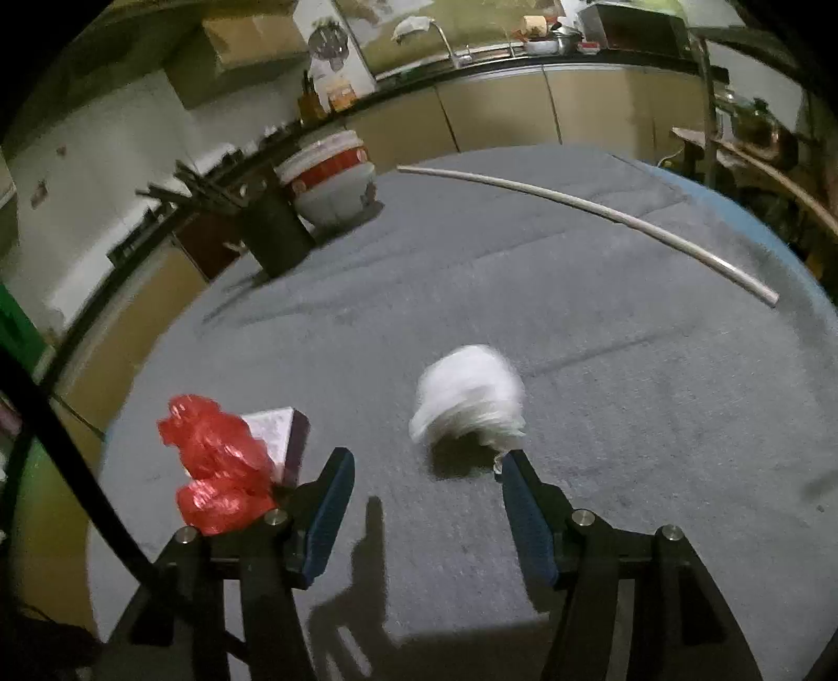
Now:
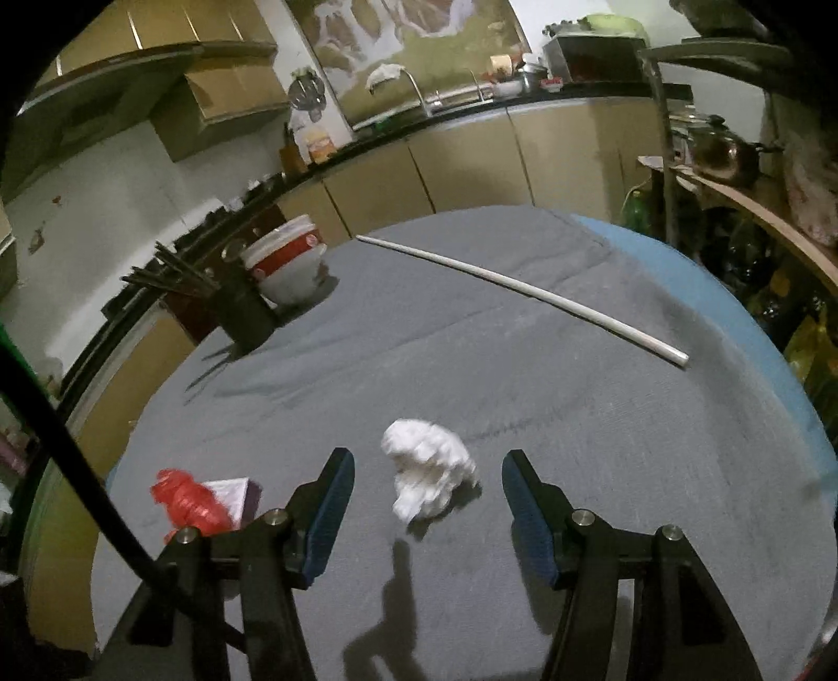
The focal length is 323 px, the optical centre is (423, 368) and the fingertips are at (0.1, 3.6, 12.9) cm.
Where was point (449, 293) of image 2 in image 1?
[517, 215]
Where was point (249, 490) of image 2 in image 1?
[294, 424]
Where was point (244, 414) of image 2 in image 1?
[278, 337]
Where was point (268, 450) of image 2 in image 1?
[317, 375]
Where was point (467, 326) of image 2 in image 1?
[540, 247]
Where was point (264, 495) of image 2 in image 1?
[313, 432]
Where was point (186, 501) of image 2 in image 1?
[208, 439]
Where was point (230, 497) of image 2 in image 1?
[269, 434]
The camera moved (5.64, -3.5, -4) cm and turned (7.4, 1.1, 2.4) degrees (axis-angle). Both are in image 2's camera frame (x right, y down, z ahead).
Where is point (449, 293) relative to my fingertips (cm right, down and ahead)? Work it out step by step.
Same point in image 1: (517, 215)
Lens distortion: too large to triangulate
Depth: about 31.5 cm
Right of the camera: about 2.6 cm
Down from the camera: about -7.5 cm
From the fingertips = (right, down, depth) - fingertips = (2.6, -7.5, 31.5) - (0.1, 3.6, 12.9) = (2.5, -11.1, 18.6) cm
Between the fingers? no
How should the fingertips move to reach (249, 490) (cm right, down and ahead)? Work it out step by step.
Same point in image 1: (294, 424)
Lens distortion: too large to triangulate
Depth: about 20.8 cm
Right of the camera: about -13.4 cm
Down from the camera: about 9.3 cm
From the fingertips = (right, down, depth) - fingertips = (-13.4, 9.3, 20.8) - (0.1, 3.6, 12.9) = (-13.5, 5.7, 7.9) cm
Between the fingers? no
